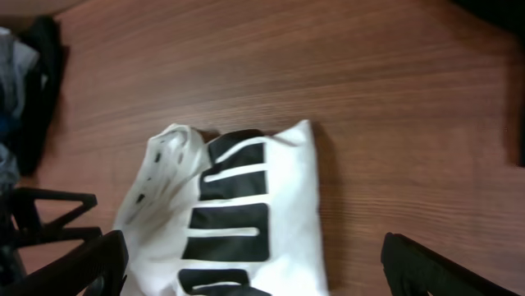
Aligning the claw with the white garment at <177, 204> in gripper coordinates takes 9.0 cm left and 10.4 cm down.
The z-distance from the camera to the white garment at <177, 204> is 28.8 cm.
